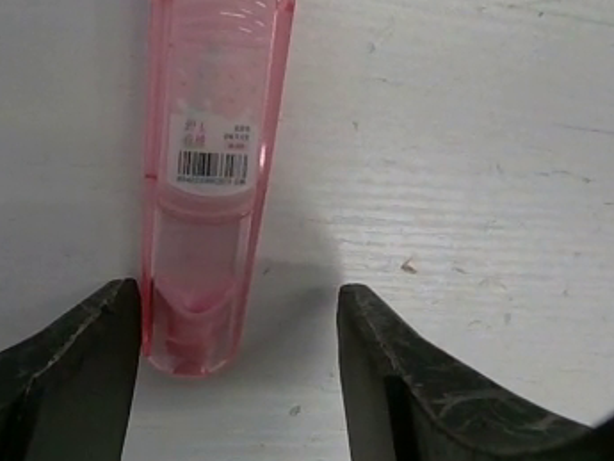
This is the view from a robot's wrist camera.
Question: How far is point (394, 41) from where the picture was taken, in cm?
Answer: 14.3 cm

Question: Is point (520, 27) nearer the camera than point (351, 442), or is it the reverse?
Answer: Point (351, 442)

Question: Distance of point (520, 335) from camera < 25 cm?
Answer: Yes

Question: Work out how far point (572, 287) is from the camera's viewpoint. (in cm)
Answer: 17.0 cm

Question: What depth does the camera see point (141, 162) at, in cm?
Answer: 14.0 cm

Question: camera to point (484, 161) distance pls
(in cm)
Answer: 15.5 cm

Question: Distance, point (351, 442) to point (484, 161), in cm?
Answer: 6.8 cm

